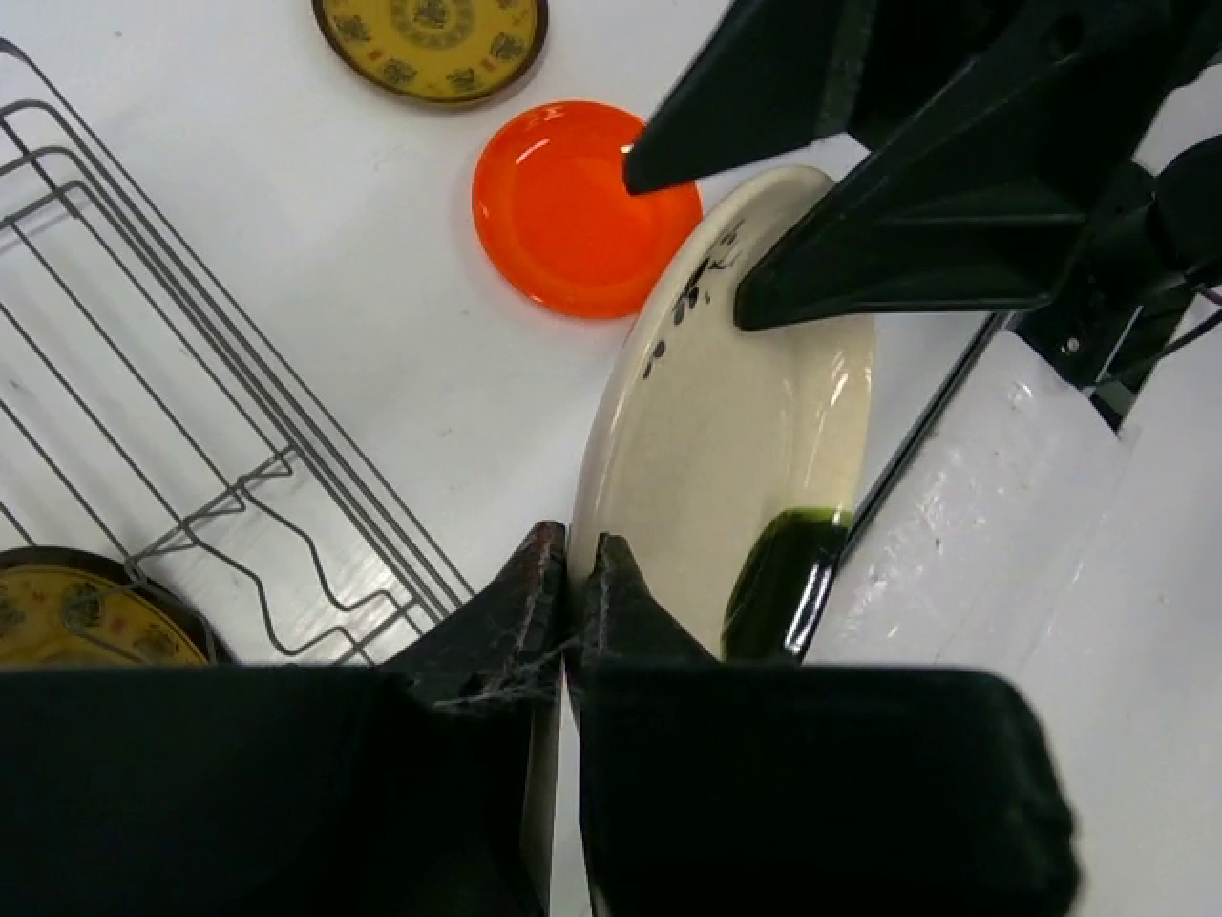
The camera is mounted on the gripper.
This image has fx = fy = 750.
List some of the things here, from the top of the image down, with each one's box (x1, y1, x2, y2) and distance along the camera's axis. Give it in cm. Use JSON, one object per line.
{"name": "yellow patterned plate", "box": [313, 0, 548, 105], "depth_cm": 49.1}
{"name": "metal dish rack", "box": [0, 38, 472, 663], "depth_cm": 41.9}
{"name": "orange plate", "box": [472, 101, 703, 319], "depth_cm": 49.0}
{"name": "yellow patterned plate", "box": [0, 546, 229, 667], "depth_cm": 34.1}

